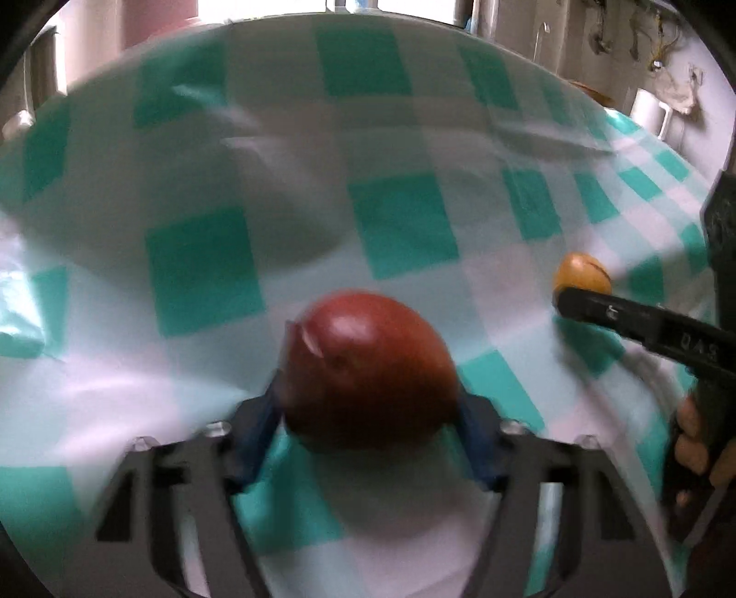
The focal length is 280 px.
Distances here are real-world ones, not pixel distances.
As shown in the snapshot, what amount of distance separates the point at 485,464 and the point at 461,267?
0.11m

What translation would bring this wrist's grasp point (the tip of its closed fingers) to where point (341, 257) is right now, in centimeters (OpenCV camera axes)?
(-1.2, -5.7, 0.6)

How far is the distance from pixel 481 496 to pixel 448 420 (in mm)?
48

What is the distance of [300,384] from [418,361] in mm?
36

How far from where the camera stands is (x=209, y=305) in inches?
4.54

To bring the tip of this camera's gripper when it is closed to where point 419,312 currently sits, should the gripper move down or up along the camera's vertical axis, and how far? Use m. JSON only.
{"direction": "up", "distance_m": 0.030}

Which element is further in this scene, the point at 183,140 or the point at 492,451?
the point at 183,140

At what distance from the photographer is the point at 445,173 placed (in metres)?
0.15

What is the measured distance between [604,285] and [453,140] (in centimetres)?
13.5

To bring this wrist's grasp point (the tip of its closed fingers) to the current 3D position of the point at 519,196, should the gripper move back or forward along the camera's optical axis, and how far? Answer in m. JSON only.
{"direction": "forward", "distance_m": 0.041}

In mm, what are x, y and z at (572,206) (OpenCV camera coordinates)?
(186, -87, 196)

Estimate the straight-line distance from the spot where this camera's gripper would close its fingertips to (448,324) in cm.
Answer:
5.1

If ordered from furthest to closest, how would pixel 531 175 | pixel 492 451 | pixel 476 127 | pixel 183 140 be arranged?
1. pixel 531 175
2. pixel 476 127
3. pixel 183 140
4. pixel 492 451

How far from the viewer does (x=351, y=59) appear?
11.9 centimetres

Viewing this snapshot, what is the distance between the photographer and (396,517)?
90mm

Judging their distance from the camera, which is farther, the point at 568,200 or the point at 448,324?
the point at 568,200

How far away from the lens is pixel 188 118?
9.6 cm

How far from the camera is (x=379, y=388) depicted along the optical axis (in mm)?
76

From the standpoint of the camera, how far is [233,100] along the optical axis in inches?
4.09

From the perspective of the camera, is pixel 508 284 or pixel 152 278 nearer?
pixel 152 278

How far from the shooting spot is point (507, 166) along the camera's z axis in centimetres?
16.5

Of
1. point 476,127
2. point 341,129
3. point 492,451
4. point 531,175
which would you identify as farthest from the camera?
point 531,175

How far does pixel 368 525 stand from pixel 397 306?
89 millimetres

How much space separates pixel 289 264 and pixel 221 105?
0.09 m

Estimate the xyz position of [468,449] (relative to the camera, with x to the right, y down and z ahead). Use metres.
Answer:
(0.032, 0.046, 0.076)

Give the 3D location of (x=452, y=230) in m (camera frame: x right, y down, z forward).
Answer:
(0.049, -0.041, 0.155)

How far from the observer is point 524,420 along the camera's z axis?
11.8 centimetres
